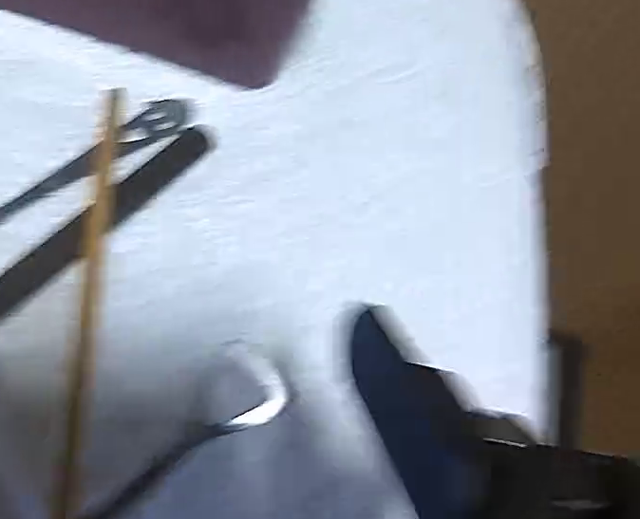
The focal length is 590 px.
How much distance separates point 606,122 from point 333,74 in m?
0.349

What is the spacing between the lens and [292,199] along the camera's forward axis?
0.216 m

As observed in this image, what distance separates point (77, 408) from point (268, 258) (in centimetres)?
8.1

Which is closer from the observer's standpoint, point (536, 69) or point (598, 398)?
point (536, 69)

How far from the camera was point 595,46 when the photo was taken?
419mm

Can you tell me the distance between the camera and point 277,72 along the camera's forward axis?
0.234 metres

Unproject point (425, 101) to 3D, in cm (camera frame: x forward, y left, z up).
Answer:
(27.0, -5.3, 7.2)

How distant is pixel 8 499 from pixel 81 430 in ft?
0.098

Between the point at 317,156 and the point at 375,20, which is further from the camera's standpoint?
the point at 375,20

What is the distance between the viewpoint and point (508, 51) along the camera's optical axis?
0.323 m

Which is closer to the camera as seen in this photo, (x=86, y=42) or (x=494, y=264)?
(x=86, y=42)

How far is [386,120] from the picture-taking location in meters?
0.254

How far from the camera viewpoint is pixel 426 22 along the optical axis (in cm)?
30.3

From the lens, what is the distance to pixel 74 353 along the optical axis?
0.162 m

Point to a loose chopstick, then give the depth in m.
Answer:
(86, 344), 0.164 m

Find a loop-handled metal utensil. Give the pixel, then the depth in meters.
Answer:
(233, 410), 0.174 meters

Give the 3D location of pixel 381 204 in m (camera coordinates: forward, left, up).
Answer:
(0.231, -0.024, 0.021)

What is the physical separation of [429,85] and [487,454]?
0.226 metres

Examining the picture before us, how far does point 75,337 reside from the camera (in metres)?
0.164
